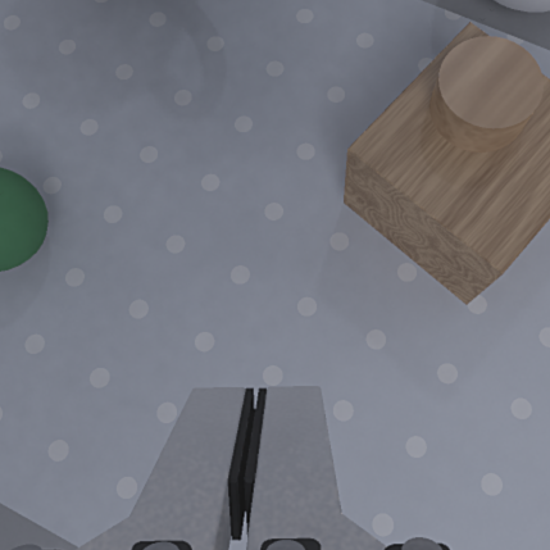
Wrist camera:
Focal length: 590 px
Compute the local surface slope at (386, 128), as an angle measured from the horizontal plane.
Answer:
0 deg.
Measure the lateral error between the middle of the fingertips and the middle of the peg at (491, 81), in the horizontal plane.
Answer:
12 cm.
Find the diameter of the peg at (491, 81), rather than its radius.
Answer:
3 cm.
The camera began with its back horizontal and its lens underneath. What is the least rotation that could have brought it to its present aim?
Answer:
15 deg.
